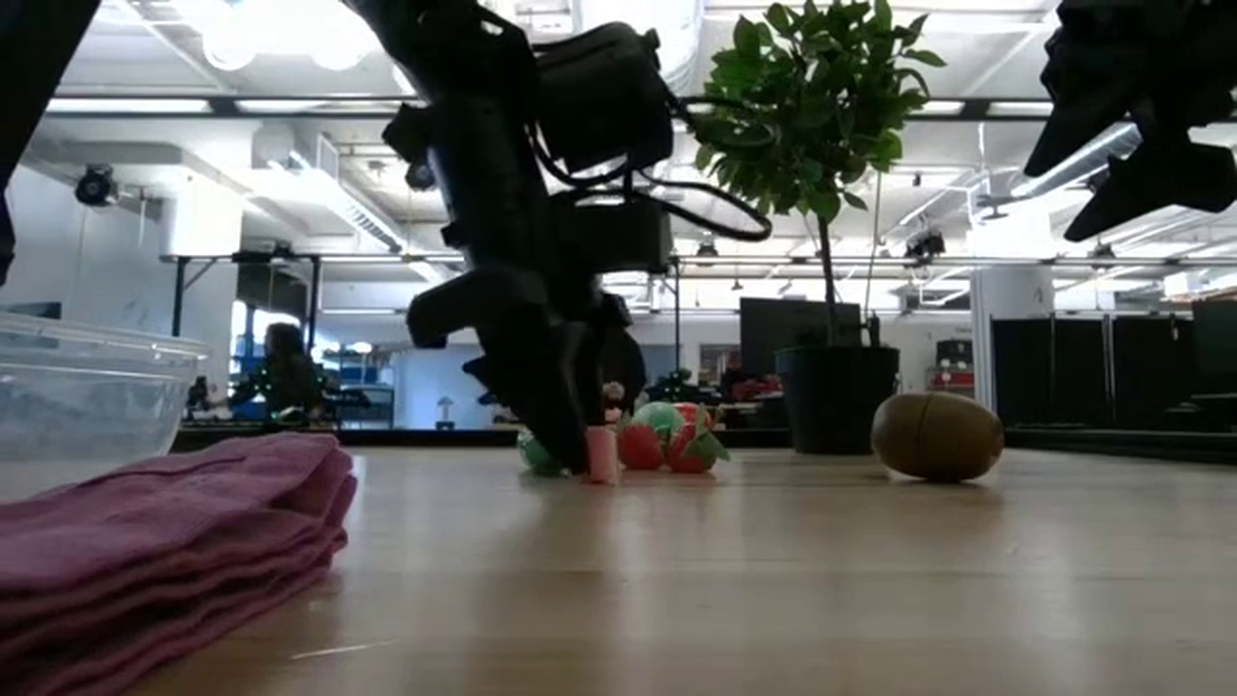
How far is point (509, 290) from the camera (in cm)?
25.1
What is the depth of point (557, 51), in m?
0.352
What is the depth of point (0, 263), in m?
0.397
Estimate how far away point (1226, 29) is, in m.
0.364
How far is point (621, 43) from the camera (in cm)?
33.6
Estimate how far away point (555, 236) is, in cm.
31.5
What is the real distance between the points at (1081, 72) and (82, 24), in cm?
62.2
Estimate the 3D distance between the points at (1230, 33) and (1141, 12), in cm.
8.6
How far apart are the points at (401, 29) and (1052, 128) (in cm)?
38.8
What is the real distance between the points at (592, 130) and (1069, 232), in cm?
33.9
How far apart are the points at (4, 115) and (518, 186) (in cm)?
32.7
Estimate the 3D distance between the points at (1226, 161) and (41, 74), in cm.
74.5
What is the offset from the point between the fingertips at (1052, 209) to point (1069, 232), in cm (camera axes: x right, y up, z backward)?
2.5, -1.2, -1.8
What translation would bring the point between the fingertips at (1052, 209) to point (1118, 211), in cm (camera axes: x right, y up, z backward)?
4.6, -0.1, -0.3
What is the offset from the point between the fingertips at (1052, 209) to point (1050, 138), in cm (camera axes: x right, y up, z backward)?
-1.7, 3.9, 2.4
